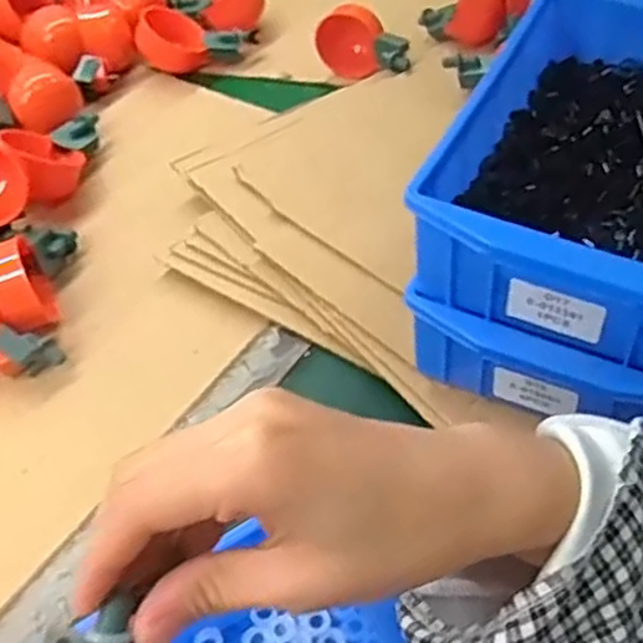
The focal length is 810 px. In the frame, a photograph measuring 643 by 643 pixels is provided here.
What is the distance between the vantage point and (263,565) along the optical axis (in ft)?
0.835

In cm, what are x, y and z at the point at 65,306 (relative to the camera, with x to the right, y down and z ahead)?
(-17.9, -1.2, 62.6)

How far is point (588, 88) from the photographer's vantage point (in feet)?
1.663

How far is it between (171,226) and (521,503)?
434 millimetres

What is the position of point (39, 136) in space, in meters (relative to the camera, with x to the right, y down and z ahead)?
(-0.224, -0.152, 0.709)

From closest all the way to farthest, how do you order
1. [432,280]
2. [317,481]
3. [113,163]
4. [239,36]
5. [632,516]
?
[317,481], [632,516], [432,280], [113,163], [239,36]

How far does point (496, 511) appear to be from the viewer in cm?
26.1

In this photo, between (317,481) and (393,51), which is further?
(393,51)

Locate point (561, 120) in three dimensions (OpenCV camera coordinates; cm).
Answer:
(15.2, -12.8, 49.4)

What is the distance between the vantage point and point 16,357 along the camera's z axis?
1.860 ft

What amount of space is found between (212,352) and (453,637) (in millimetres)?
320

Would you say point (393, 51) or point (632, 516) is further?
point (393, 51)

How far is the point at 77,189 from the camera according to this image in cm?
71.2

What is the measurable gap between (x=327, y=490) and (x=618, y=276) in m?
0.189

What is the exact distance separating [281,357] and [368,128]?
0.237 metres

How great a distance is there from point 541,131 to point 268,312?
0.225 meters

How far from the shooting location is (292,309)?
1.876 feet

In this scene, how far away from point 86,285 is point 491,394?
319 millimetres

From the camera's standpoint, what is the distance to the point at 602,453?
0.976 feet

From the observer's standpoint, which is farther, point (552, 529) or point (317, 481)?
point (552, 529)

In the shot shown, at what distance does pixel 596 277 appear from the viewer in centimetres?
35.6

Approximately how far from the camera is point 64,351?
60.1 cm

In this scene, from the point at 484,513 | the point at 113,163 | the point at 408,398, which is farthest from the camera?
the point at 113,163
